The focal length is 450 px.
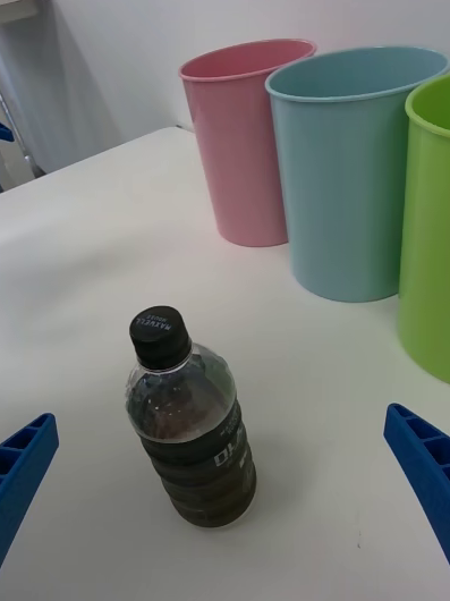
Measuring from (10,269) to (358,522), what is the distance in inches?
23.40

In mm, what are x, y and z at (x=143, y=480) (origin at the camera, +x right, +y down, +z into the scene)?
(-68, 150, 371)

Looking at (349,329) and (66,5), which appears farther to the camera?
(66,5)

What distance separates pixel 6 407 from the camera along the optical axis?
0.460m

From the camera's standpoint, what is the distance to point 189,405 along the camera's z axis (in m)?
0.252

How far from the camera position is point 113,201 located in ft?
2.632

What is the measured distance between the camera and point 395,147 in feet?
1.244

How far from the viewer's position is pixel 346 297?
1.611ft

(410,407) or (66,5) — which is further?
(66,5)

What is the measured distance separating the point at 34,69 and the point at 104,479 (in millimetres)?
2106

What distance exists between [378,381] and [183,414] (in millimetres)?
226

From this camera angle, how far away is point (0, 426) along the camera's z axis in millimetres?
441

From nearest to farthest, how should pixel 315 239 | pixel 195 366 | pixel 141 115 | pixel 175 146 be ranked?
1. pixel 195 366
2. pixel 315 239
3. pixel 175 146
4. pixel 141 115

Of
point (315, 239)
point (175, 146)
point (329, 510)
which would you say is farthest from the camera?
point (175, 146)

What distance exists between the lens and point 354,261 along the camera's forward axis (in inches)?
18.01

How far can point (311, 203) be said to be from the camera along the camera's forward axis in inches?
17.16

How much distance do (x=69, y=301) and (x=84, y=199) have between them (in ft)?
1.039

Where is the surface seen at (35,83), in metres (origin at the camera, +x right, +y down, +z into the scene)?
(-0.886, -1.018, 2.043)

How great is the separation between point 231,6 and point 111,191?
37.6cm

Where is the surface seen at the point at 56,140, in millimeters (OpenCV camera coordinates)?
(-870, -827, 2263)

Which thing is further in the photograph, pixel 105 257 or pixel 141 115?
pixel 141 115

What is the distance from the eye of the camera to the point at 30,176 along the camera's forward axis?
5.749 feet

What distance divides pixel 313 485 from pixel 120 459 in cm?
16.6
